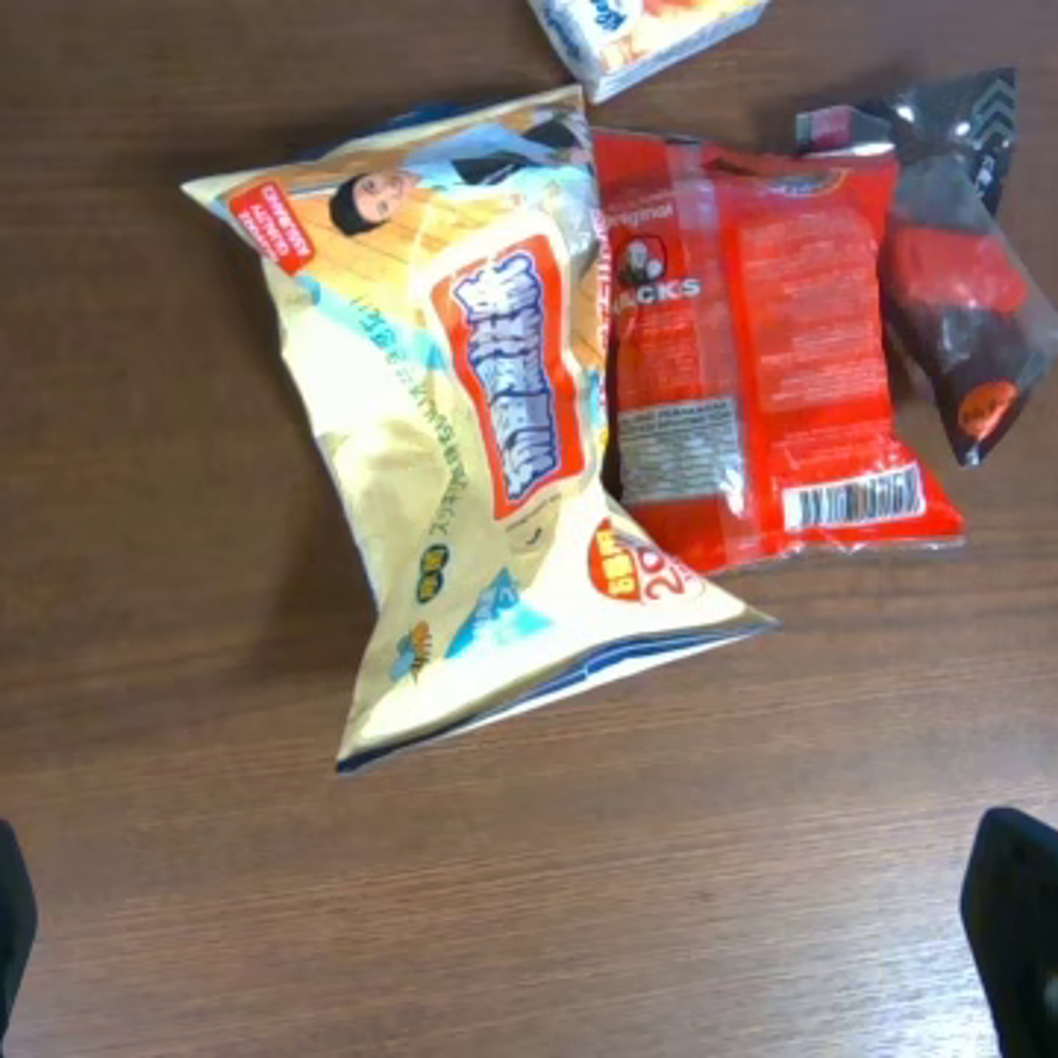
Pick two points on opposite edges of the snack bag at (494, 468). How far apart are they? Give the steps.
True span ≈ 18.2 cm
Opposite edges: (404, 129), (555, 697)
Span in the image = sqrt((555 - 404)^2 + (697 - 129)^2) = 588 px
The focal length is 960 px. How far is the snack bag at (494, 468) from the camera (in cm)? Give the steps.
Depth = focal length * true span / span in the image = 960 * 18.2 / 588 = 29.7 cm
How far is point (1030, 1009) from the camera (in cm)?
8.5
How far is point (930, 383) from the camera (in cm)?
35.5
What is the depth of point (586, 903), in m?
0.324
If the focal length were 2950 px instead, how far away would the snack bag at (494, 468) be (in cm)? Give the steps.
Depth = focal length * true span / span in the image = 2950 * 18.2 / 588 = 91.3 cm
